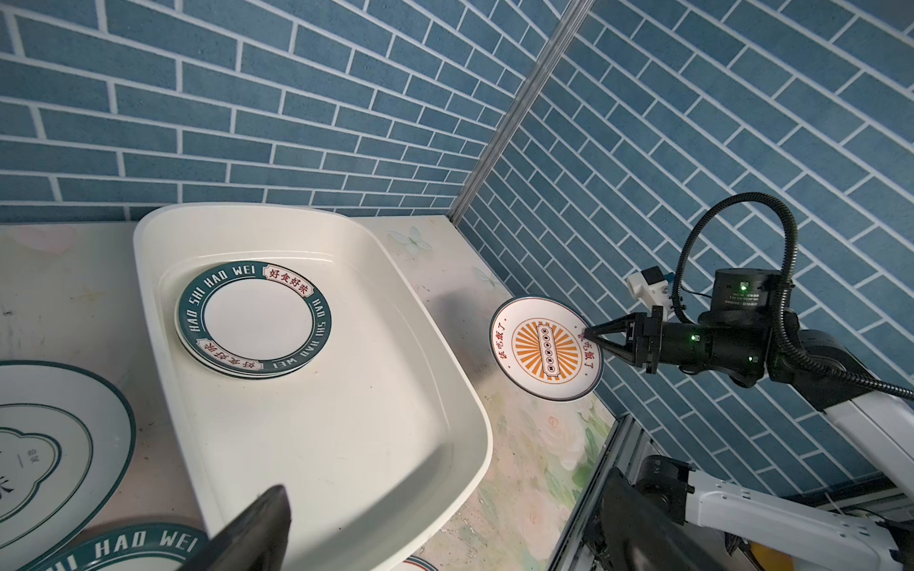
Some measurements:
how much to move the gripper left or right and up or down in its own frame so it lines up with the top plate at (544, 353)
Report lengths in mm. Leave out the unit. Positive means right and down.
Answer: 157, 186
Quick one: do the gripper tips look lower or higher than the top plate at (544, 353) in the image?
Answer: lower
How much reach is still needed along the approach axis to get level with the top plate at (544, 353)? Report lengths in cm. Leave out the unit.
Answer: 35
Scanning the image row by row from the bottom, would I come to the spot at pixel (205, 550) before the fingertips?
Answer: yes
